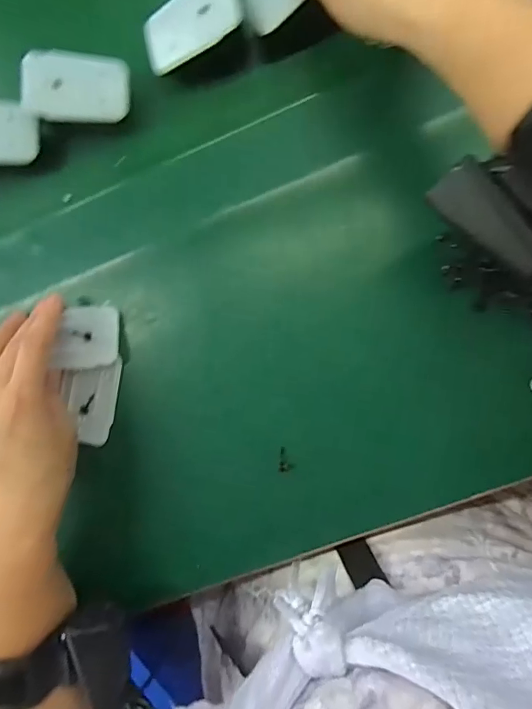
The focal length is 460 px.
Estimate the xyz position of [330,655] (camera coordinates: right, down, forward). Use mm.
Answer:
(33, 156, 238)

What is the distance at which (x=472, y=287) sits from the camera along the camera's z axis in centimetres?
31.4

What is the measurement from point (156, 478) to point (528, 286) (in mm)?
290

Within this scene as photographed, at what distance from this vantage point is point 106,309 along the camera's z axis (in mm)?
336

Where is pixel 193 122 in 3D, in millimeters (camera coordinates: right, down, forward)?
(-55, -173, 350)

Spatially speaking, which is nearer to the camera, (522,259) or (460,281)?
(522,259)

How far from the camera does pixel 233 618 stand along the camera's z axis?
39.7 cm

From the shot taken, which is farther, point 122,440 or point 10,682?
point 122,440

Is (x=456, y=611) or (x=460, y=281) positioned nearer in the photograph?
(x=456, y=611)

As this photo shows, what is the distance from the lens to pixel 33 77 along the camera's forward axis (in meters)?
0.308

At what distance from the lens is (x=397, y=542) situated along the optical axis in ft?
1.119

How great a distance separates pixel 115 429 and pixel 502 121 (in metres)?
0.299

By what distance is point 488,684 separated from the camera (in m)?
0.195

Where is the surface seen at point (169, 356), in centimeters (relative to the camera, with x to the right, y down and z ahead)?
(-7.4, 0.2, 35.4)

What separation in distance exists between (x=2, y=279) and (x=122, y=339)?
0.378ft

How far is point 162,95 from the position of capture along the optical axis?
0.335 m

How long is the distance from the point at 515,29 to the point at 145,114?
23.7cm

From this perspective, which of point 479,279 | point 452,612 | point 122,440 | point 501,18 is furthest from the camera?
point 122,440

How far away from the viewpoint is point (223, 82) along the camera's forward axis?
1.128 ft

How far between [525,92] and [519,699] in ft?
0.835

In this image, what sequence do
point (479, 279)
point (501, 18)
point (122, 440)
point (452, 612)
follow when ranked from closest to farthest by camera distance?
point (501, 18) → point (452, 612) → point (479, 279) → point (122, 440)

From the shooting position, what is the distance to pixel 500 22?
21.2cm

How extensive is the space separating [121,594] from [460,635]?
22.3 cm
